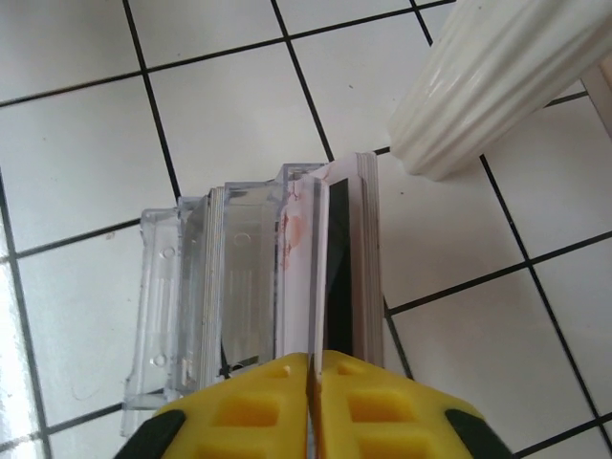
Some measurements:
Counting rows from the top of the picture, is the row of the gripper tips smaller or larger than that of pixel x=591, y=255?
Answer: larger
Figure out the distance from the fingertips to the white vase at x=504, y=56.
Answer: ~130 mm
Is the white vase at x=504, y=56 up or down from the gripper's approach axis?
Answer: up
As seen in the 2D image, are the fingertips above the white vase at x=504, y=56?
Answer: no
